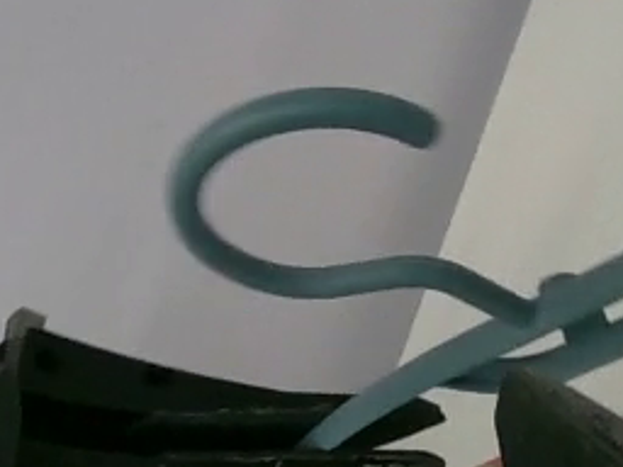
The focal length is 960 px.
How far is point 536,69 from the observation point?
0.940 meters

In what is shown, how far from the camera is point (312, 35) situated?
882 millimetres

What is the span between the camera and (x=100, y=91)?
770mm

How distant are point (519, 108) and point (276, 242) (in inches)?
10.77

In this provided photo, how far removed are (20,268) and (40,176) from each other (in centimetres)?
7.4

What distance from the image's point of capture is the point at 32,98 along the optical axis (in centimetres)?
74.0

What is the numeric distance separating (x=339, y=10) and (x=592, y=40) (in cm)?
22.9

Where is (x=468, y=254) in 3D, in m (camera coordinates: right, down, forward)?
(0.144, 0.024, 0.904)

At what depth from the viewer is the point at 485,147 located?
0.952m

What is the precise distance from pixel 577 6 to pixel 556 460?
87.1 cm

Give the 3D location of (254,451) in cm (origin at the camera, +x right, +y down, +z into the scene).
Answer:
(-1.7, 6.5, 27.7)

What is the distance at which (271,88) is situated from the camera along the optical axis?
85.8cm

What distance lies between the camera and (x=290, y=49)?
868 mm

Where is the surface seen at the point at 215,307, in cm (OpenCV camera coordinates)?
(-8.5, 6.8, 81.9)

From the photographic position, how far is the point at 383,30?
0.924 meters

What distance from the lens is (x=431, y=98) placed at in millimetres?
956
